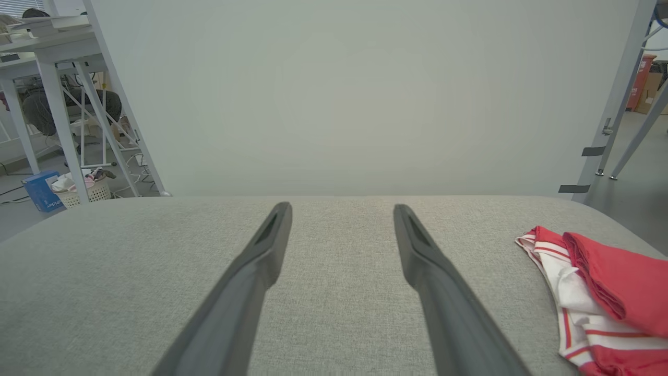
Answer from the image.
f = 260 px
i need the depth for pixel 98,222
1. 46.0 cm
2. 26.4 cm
1.
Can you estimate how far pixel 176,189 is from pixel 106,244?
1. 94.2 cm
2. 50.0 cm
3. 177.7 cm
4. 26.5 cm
2.
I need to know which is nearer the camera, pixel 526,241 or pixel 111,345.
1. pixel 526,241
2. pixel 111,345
2.
